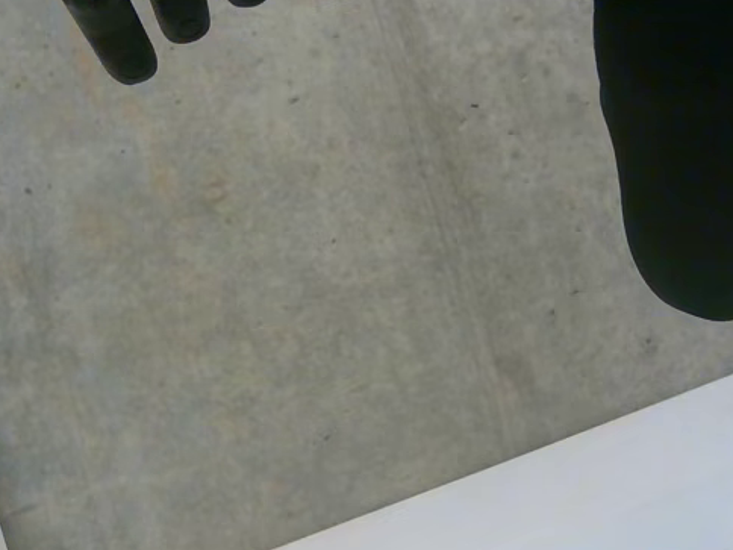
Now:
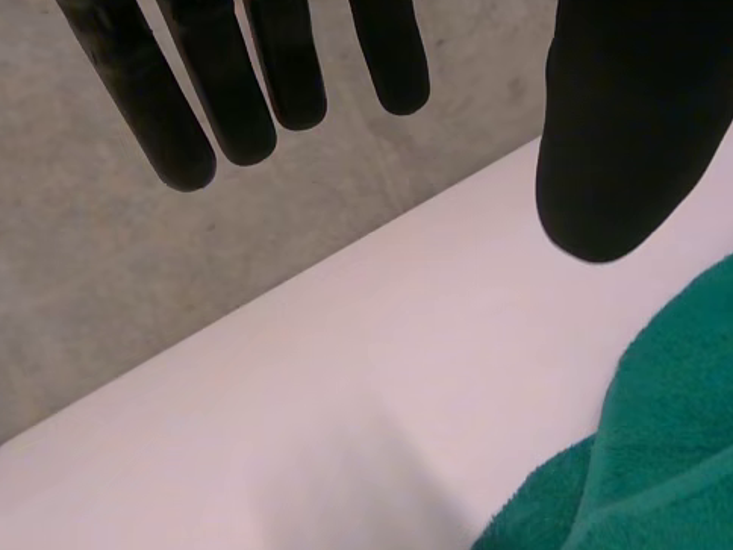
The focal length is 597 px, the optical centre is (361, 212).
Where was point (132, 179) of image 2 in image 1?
[265, 378]
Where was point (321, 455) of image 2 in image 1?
out of view
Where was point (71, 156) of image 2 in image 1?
[218, 349]
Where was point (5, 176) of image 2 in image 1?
[157, 357]
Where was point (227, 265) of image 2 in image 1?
[334, 478]
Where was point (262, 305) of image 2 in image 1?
[361, 530]
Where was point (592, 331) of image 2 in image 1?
out of view
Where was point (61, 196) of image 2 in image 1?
[200, 383]
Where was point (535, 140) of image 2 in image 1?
[663, 402]
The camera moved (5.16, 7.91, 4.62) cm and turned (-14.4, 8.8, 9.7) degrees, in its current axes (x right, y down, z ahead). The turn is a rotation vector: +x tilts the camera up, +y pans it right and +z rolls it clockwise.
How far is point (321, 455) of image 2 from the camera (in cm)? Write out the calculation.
In image 1: out of view, so can't triangulate
Depth ≈ 39.1 cm
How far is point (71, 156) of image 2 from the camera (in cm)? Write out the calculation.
In image 1: (218, 349)
Lens distortion: small
Corrected for the turn = (218, 349) rotated by (14.4, -8.8, -9.7) degrees = (136, 230)
Disparity in y = 230 - 156 = 74 px
Pixels from centre = 230 - 212 = 18 px
Depth = (focal length * move down - pixels from centre * move ahead) / disparity = (597 * 7.91 - 18 * 4.62) / 74 = (4722.27 - 83.16) / 74 = 4639.11 / 74 = 62.7 cm
